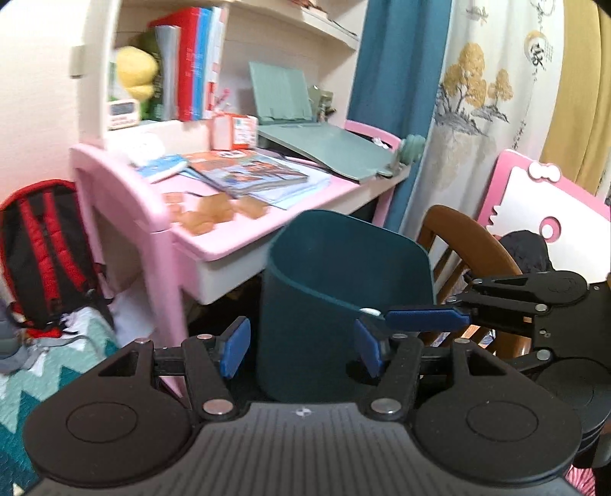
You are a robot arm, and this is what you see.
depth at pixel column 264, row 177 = 0.513 meters.
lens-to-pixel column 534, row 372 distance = 0.084 meters.
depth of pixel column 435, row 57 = 0.916 meters.
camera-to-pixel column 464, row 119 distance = 0.959 meters.
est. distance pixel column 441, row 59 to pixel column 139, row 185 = 1.252 meters.
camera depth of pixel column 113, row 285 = 0.670 meters.
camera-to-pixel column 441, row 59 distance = 0.916 meters.
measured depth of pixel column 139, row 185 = 0.333 meters.
